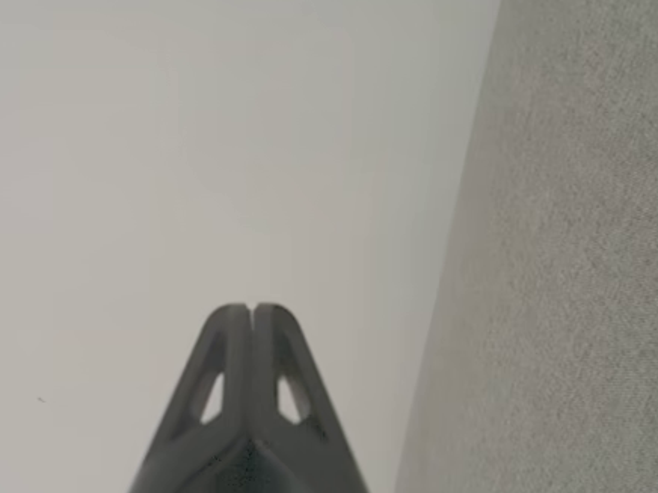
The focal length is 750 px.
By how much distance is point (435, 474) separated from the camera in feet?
1.48

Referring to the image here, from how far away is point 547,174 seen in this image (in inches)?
11.71

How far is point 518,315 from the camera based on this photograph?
1.074 ft

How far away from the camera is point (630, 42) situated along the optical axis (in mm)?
238

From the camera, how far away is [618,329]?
0.812 ft

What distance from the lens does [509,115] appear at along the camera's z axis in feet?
1.11

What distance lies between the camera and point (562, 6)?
286 millimetres

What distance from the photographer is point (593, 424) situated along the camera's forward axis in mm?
263
